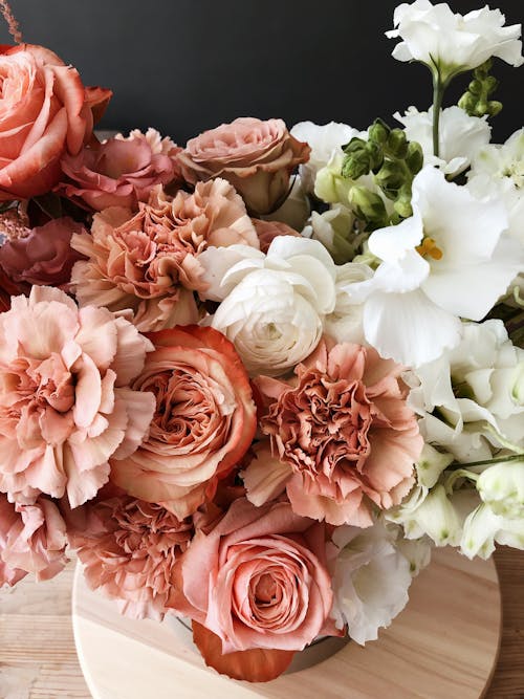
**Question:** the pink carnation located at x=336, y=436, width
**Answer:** Around 6.8 cm, I'd say.

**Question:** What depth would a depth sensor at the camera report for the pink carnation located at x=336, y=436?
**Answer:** Looks like 42.7 cm.

